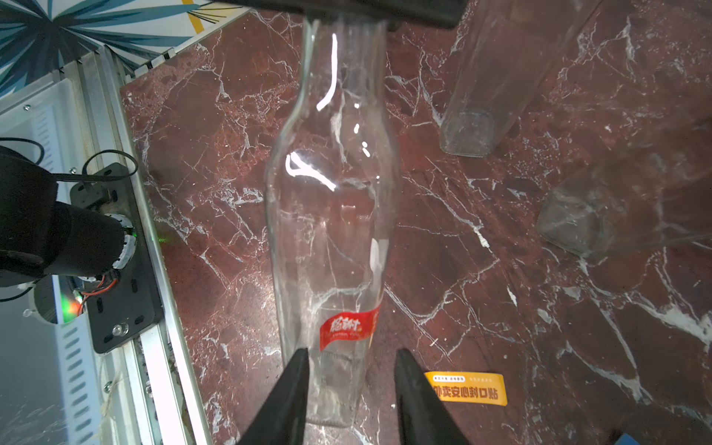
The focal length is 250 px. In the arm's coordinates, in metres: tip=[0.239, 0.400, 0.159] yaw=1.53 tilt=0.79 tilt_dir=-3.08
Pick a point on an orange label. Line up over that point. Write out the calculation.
Orange label: at (458, 386)
Spot straight below the gripper: (365, 330)
Error right in the image ~ 0.079 m
Error up in the image ~ -0.040 m
Image right, in the arm's axes = (cos(yaw), sin(yaw)) = (cos(1.53), sin(1.53)) = (0.041, 0.999)
Image up, in the arm's axes = (-sin(yaw), cos(yaw)) = (-0.999, 0.041)
Move = error right * image right + error up * image up = 0.079 * (0.041, 0.999) + (-0.040) * (-0.999, 0.041) = (0.043, 0.077) m
Target = tip + move = (0.239, 0.400) + (0.043, 0.077) = (0.282, 0.477) m
Distance to move = sqrt(0.043**2 + 0.077**2) = 0.088 m
Already lined up (within 0.02 m)? 0.088 >= 0.02, so no
